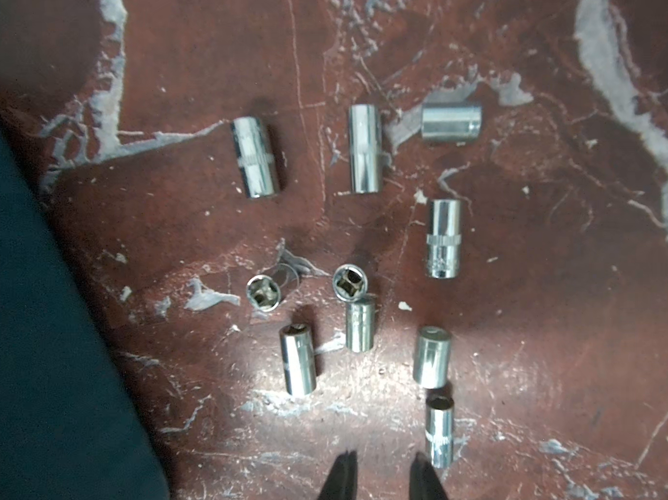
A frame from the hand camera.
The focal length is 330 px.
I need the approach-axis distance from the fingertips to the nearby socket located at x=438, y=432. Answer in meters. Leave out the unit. 0.032
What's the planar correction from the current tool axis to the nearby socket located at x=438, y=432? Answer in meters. right by 0.023; down by 0.022
